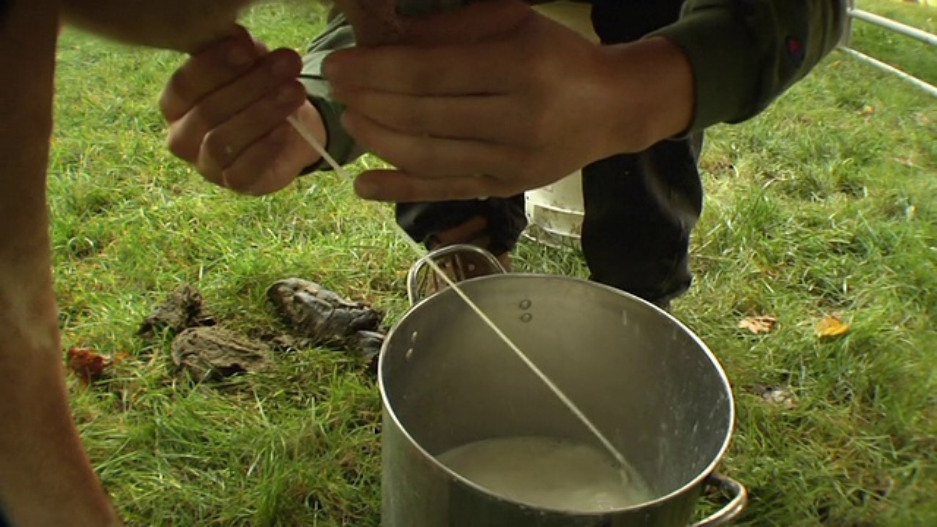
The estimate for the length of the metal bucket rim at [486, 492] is 26.6 cm.
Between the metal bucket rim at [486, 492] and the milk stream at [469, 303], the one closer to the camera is the metal bucket rim.
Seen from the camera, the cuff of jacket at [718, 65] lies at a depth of 113.0 cm.
